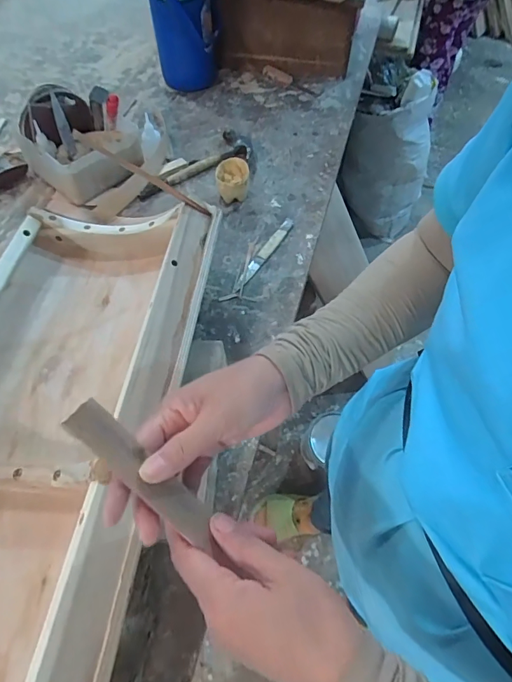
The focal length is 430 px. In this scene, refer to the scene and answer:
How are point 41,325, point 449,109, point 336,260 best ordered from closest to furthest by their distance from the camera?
point 41,325
point 336,260
point 449,109

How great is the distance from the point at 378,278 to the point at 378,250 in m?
1.517

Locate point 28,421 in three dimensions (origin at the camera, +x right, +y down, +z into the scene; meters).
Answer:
(-0.267, 0.091, 0.522)

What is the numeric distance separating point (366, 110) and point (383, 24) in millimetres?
289

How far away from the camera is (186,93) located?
912 millimetres

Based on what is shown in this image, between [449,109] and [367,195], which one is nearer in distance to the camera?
[367,195]

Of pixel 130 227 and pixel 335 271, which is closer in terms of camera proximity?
pixel 130 227

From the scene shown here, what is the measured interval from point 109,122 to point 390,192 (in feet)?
4.081

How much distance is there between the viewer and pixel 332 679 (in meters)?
0.238

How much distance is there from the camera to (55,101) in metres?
0.667

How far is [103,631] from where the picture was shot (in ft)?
1.124

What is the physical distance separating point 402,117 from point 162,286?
1.278 m

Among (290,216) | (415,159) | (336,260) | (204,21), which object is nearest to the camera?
(290,216)

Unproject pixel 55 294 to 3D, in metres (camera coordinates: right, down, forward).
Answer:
(-0.285, -0.069, 0.609)

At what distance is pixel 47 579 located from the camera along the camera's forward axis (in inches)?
16.62

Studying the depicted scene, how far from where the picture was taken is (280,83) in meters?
0.917

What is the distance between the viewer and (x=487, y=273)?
223 millimetres

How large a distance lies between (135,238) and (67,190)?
182 millimetres

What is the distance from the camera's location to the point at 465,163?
0.294 m

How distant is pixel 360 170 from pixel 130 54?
928 millimetres

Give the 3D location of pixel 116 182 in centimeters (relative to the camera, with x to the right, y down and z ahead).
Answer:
(-24.4, -28.1, 72.7)

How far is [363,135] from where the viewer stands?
1484 mm

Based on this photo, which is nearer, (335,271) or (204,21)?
(204,21)
